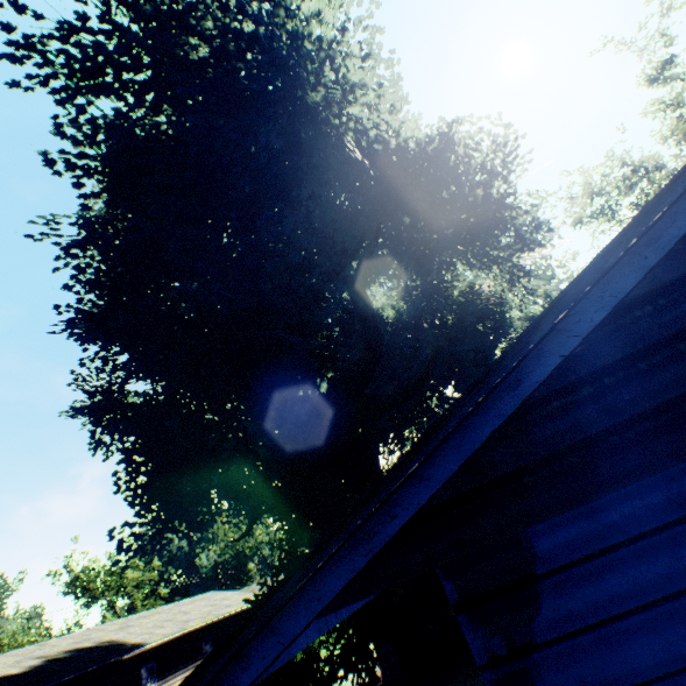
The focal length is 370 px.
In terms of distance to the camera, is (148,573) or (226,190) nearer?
(226,190)

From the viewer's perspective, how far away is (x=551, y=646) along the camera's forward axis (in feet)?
5.98

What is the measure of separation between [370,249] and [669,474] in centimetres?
1247

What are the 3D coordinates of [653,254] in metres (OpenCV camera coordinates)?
(1.55, -0.44, 1.84)

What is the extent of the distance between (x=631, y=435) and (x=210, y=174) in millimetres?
12604

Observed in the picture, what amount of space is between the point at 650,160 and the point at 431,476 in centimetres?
2936

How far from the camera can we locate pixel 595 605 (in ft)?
5.98

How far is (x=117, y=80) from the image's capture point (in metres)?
10.4

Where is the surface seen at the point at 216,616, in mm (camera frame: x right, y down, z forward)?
(-8706, 18784, 25796)

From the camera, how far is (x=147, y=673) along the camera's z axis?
23794 mm

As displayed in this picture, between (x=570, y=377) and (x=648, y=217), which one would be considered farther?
(x=570, y=377)

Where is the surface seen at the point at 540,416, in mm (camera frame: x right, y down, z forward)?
(1180, 437, 2215)

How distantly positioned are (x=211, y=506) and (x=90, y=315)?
11.5 m

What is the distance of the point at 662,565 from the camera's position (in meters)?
1.79

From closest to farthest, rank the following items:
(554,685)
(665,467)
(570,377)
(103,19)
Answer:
1. (554,685)
2. (665,467)
3. (570,377)
4. (103,19)

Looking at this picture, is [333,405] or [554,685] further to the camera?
[333,405]

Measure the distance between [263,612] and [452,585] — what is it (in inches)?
40.1

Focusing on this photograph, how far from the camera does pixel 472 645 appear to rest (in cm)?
193

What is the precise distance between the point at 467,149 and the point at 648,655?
18217 millimetres

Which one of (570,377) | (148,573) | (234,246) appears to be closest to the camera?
(570,377)

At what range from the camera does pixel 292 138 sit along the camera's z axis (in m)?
11.6

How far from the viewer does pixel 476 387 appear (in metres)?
1.82

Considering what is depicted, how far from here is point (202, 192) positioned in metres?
12.1
